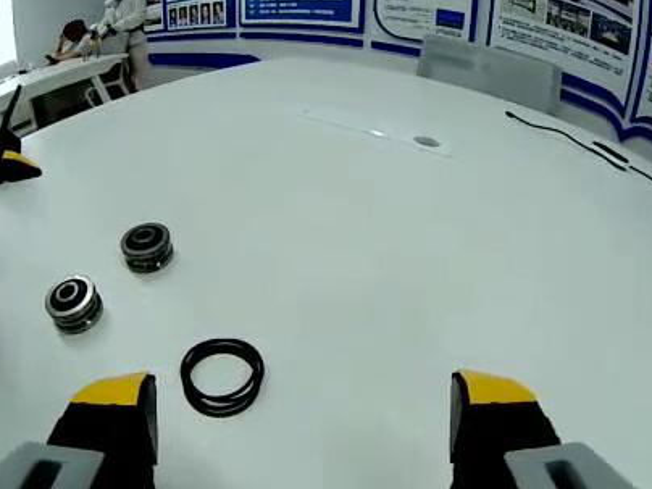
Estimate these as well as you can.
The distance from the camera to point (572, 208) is 0.354 m.
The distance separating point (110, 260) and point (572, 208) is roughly 0.508 m.
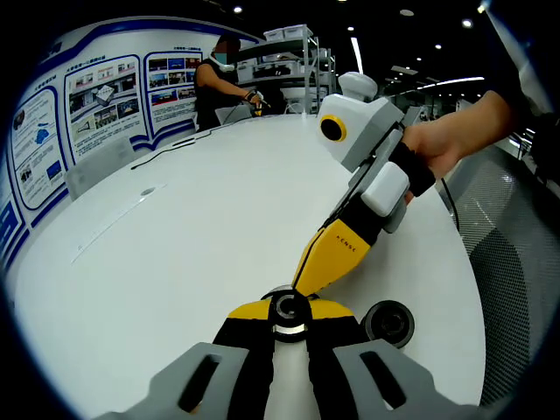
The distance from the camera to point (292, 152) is 0.466 m.
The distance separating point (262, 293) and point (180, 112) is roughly 2.604 m.
